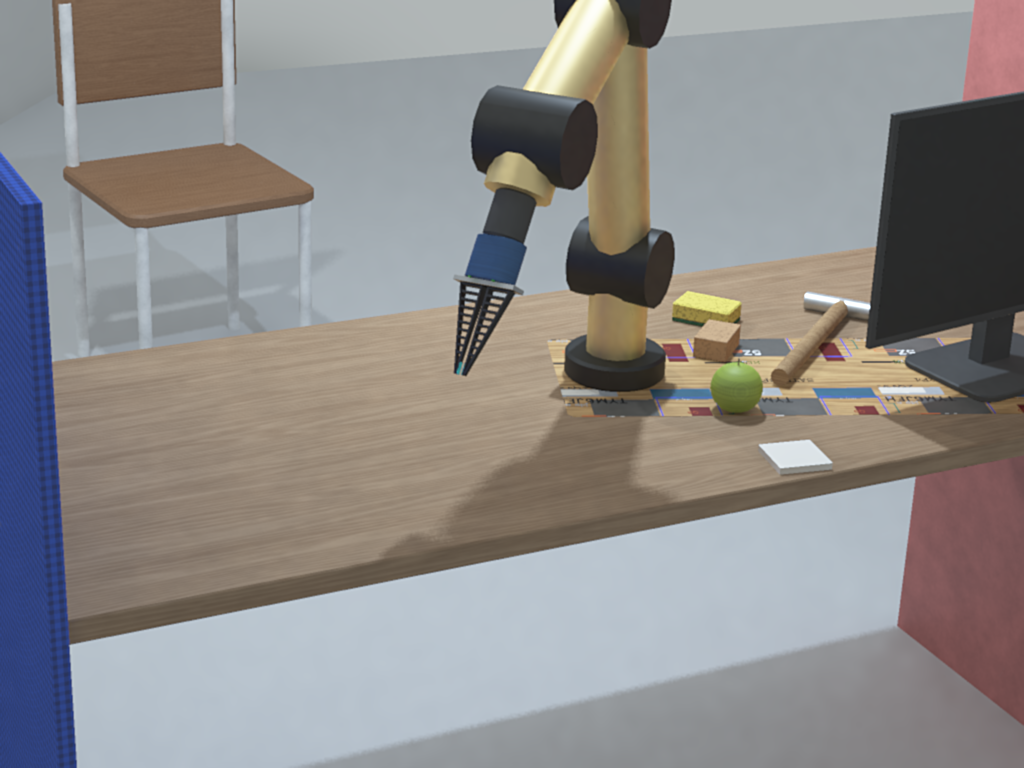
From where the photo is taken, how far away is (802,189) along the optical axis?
6.009m

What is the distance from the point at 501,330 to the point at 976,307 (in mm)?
659

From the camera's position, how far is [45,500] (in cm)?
200.1

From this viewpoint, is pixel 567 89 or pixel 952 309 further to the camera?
pixel 952 309

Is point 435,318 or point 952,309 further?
point 435,318

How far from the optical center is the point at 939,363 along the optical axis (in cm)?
277.3

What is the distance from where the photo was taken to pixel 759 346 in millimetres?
2836

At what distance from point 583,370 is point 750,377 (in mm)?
228

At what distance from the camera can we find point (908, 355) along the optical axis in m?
2.796

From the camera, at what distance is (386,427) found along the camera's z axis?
8.339ft

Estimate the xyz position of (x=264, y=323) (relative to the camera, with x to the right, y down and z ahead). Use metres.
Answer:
(-0.600, -0.147, 4.869)

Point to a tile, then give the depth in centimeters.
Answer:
(795,457), 247.9 centimeters

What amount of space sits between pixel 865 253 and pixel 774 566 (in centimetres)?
81.3

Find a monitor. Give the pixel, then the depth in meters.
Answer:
(954, 243), 2.641 meters

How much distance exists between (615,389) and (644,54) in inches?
17.80

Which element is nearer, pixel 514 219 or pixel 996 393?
pixel 514 219

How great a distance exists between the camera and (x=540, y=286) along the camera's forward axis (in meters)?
5.169

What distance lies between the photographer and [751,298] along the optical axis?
3014 millimetres

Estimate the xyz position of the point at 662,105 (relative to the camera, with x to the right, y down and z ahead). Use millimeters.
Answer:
(512, -947, 6834)
